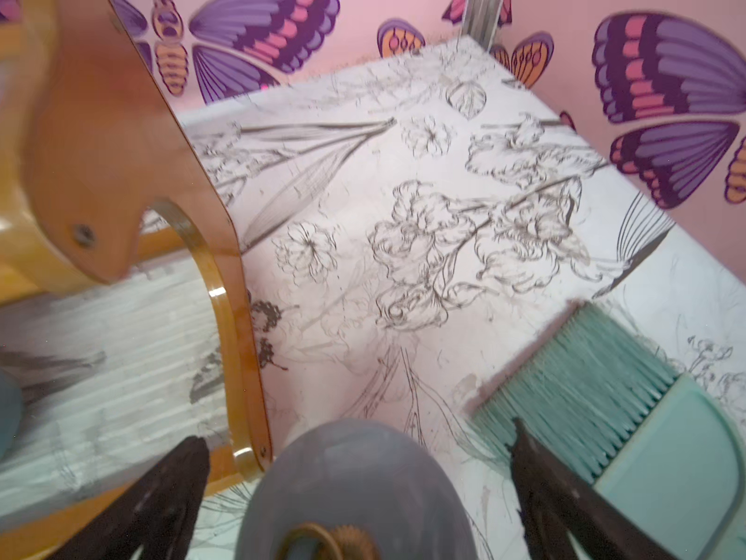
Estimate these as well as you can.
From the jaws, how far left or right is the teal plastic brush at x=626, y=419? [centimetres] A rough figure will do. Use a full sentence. The arm's lateral step to align the jaws with the teal plastic brush at x=626, y=419 is 16 centimetres to the right.
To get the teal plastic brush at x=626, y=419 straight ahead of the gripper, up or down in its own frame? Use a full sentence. To aim directly at the teal plastic brush at x=626, y=419, the end effector must shift, in its own frame, down.
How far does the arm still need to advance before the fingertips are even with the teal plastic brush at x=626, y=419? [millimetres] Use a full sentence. Counting only the direction the gripper points, the teal plastic brush at x=626, y=419 is ahead of the jaw tips by 69 millimetres.
